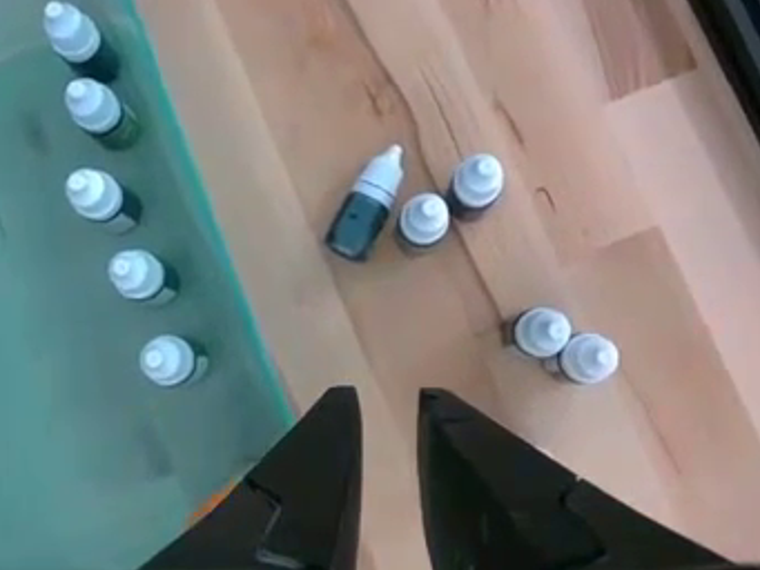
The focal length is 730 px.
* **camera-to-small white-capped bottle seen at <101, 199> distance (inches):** 10.4
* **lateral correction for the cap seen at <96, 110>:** left
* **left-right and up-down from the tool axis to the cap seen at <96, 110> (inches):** left: 3.9; up: 1.1
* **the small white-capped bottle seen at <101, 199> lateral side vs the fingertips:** left
